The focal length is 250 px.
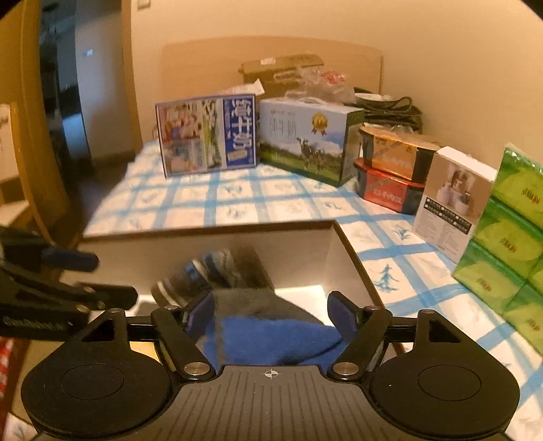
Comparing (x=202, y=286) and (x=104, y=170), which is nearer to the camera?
(x=202, y=286)

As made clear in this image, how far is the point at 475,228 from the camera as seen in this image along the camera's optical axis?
1.049ft

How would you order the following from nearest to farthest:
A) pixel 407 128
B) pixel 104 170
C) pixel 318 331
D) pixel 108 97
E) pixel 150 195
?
pixel 318 331, pixel 150 195, pixel 407 128, pixel 108 97, pixel 104 170

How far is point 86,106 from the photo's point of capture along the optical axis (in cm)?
196.7

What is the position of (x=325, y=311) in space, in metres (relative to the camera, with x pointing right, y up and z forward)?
(0.074, -0.105, 0.328)

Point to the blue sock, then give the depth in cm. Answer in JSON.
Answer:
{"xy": [272, 336], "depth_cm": 23.7}

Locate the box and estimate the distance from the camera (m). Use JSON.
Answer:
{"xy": [210, 231], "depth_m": 0.289}

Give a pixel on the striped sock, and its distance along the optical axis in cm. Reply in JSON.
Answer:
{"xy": [217, 271], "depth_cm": 29.3}

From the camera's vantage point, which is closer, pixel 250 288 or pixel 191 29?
pixel 250 288

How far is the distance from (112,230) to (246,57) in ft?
3.899

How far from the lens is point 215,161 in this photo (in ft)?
2.309

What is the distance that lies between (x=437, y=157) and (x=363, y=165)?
0.203 meters

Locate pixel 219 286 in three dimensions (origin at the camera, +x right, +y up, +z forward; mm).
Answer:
(-63, -64, 301)

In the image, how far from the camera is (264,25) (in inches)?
42.58

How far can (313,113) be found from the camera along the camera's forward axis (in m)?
0.584

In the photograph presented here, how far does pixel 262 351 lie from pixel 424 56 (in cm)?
148.1

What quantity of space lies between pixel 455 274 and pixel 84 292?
19.98 inches

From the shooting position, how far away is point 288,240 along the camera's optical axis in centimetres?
30.8

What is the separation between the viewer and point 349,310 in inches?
3.99

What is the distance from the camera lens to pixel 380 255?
0.422 meters
